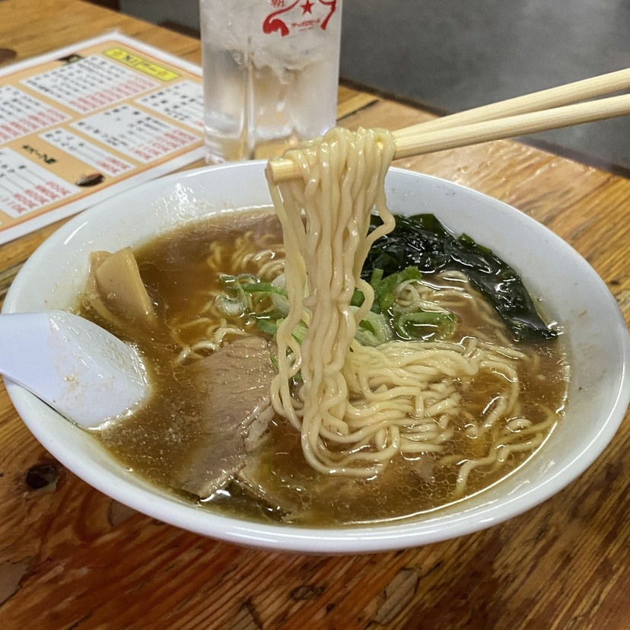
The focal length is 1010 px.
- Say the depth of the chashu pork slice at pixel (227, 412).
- ~33.2 cm
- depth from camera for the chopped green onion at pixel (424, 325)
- ~37.2 cm
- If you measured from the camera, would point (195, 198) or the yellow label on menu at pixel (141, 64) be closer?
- Point (195, 198)
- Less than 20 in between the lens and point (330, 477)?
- Yes
